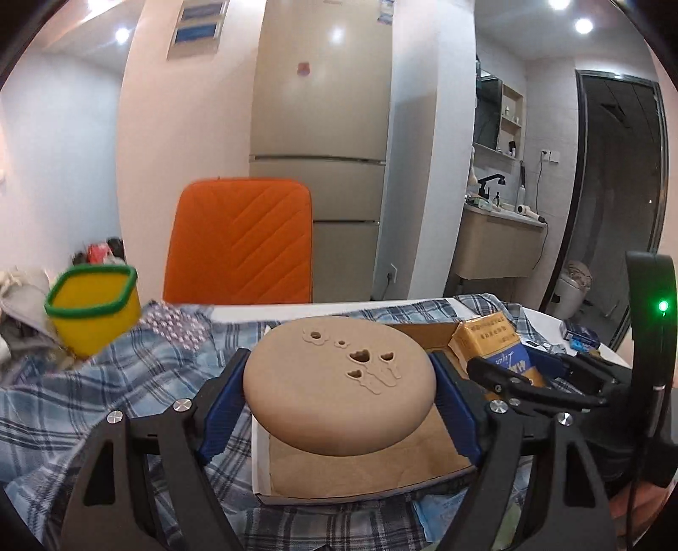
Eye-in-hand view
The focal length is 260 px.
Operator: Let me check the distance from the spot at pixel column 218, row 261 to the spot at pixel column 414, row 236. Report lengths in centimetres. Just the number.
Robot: 97.8
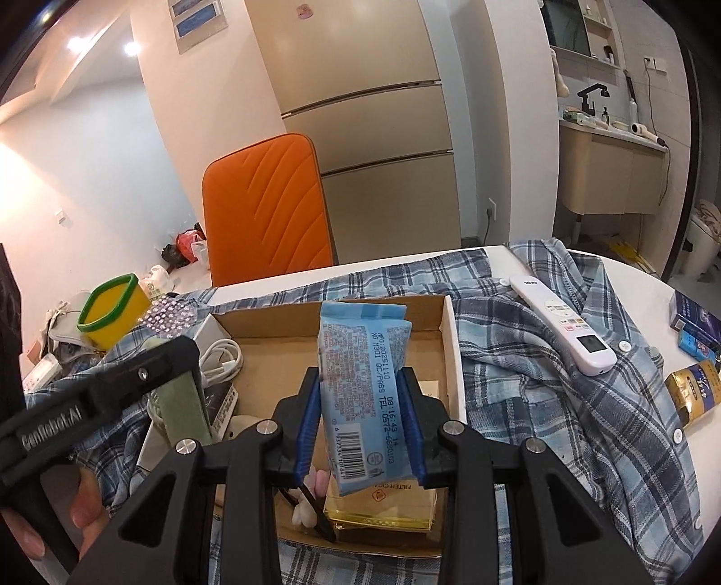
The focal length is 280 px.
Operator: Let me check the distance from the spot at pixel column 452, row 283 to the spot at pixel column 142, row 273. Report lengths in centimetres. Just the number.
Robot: 305.4
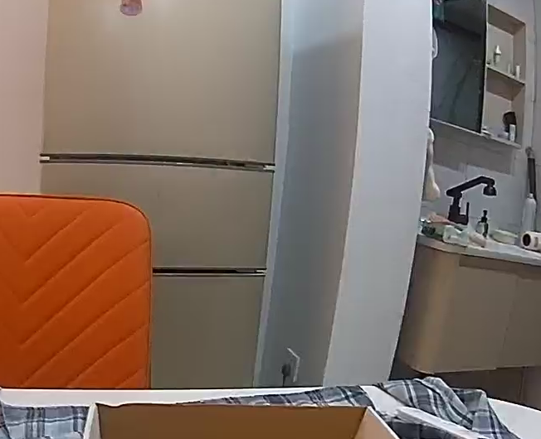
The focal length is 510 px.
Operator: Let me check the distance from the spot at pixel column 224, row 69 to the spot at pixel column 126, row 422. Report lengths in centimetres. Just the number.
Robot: 89.6
